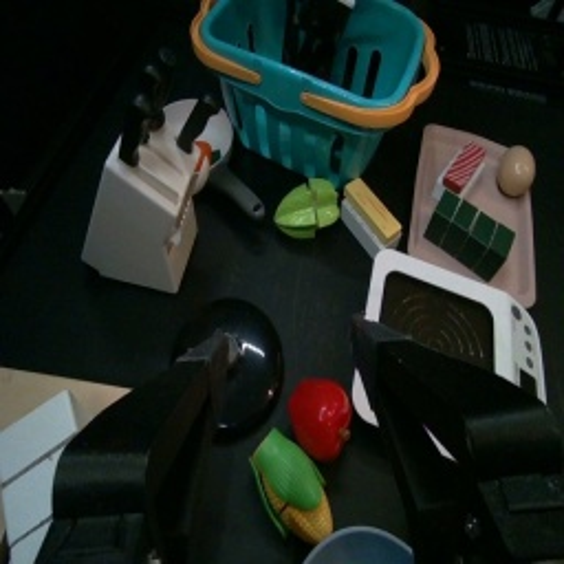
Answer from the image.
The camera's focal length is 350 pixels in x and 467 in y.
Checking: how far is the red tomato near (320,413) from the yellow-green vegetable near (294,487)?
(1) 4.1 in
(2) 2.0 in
(2)
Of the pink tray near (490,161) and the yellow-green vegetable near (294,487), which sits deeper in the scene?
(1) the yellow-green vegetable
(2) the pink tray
(2)
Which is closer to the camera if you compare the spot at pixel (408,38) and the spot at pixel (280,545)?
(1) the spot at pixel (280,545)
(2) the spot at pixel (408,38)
(1)
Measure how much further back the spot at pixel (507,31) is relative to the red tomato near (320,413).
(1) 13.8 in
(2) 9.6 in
(1)
